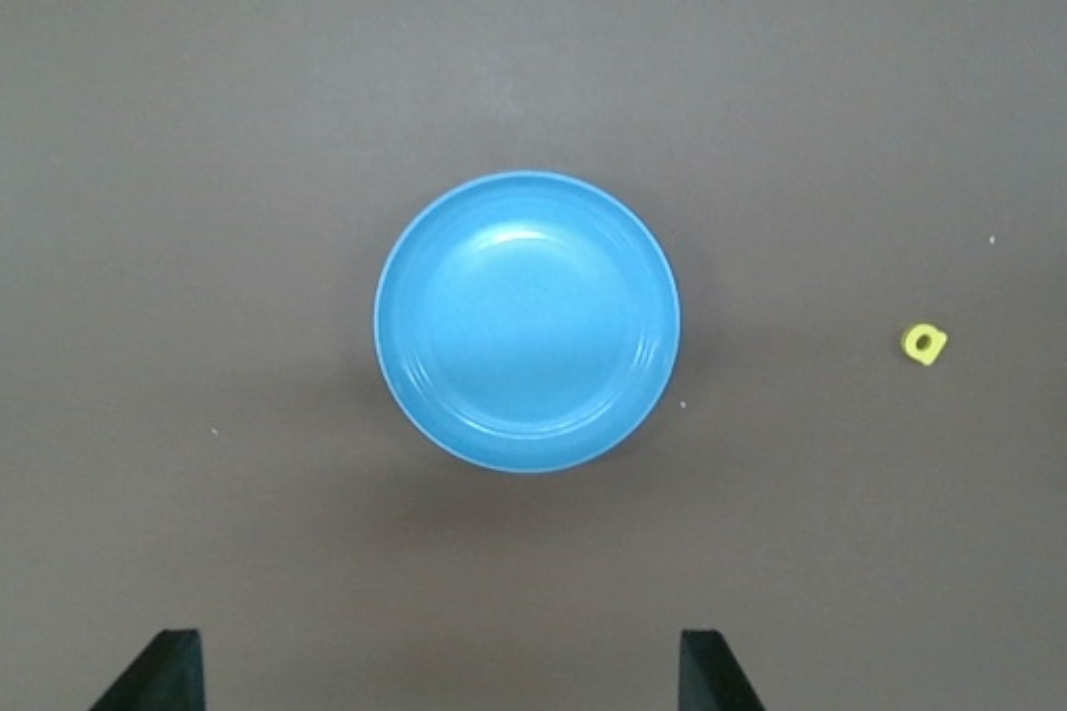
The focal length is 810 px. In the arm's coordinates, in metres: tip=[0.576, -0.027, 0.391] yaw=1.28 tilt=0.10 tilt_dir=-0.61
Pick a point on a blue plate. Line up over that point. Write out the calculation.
Blue plate: pixel (528, 323)
Going straight down, the gripper lands at: (497, 327)
Gap right in the image ≈ 0.021 m
Gap up in the image ≈ 0.003 m
Image right, in the arm's axes = (cos(yaw), sin(yaw)) = (cos(1.28), sin(1.28)) = (0.287, 0.958)
Image up, in the arm's axes = (-sin(yaw), cos(yaw)) = (-0.958, 0.287)
Move = gap right × image right + gap up × image up = 0.021 × (0.287, 0.958) + 0.003 × (-0.958, 0.287) = (0.003, 0.021) m
Goal = tip + move = (0.576, -0.027) + (0.003, 0.021) = (0.579, -0.006) m
Distance to move = √(0.003² + 0.021²) = 0.021 m
Lined up before the move (within 0.02 m)? 0.021 ≥ 0.02, so no
